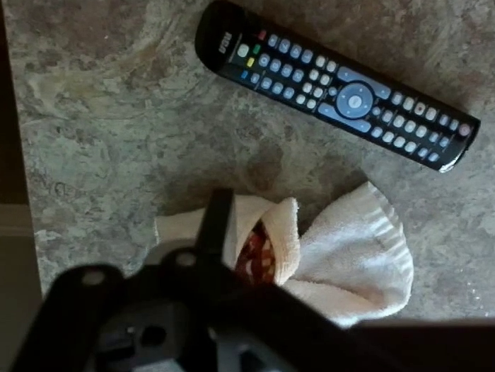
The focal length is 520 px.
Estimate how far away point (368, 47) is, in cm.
37.2
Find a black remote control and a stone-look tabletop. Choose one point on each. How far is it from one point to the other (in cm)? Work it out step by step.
Black remote control: pixel (338, 86), depth: about 35.3 cm
Stone-look tabletop: pixel (122, 163), depth: about 39.7 cm
Offset across the image: about 16.9 cm
Depth offset = 39.7 - 35.3 = 4.4 cm
Distance = sqrt(offset across the image^2 + depth offset^2) = sqrt(16.9^2 + 4.4^2) = 17.5 cm
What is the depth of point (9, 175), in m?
1.006
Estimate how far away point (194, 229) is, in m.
0.395
